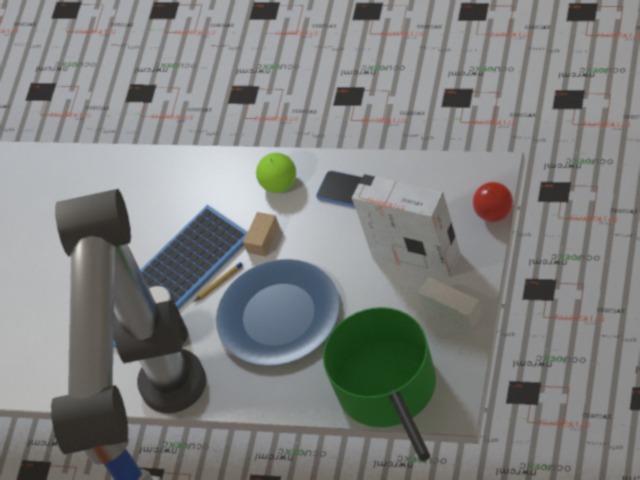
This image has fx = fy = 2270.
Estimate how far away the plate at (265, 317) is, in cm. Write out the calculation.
Actual size ≈ 24.9 cm
Endpoints: (221, 340), (333, 284)
Size in pixels = √((333 − 221)² + (340 − 284)²) = 125 px
Distance from the camera = focal length × actual size / size in pixels = 2270 × 24.9 / 125 = 452.2 cm
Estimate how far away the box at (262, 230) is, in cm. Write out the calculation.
Actual size ≈ 8.7 cm
Endpoints: (252, 253), (270, 214)
Size in pixels = √((270 − 252)² + (253 − 214)²) = 43 px
Distance from the camera = focal length × actual size / size in pixels = 2270 × 8.7 / 43 = 459.3 cm
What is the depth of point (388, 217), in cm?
435.6
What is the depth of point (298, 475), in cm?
504.8
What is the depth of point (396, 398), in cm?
417.7
